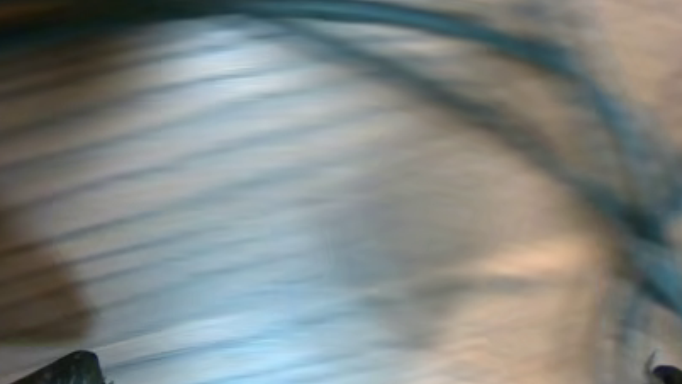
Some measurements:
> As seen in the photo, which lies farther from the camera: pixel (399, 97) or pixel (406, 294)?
pixel (406, 294)
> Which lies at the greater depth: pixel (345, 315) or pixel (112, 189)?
pixel (345, 315)
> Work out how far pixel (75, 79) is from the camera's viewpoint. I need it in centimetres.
8.8
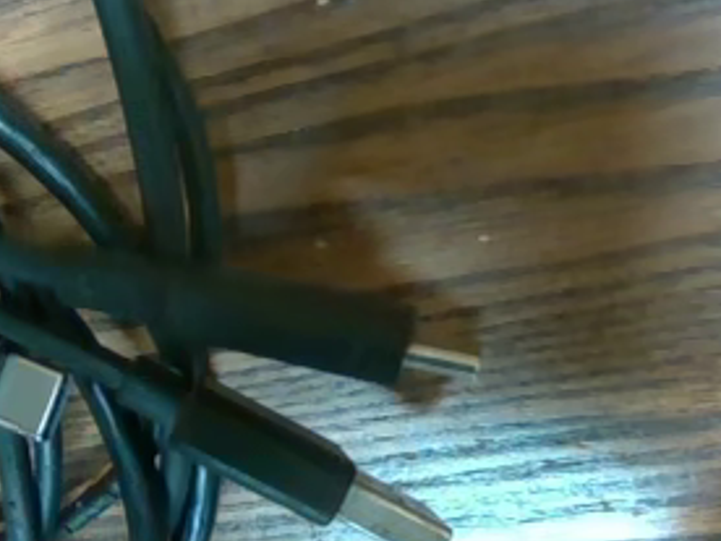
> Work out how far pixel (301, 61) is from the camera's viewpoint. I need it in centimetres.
9.6
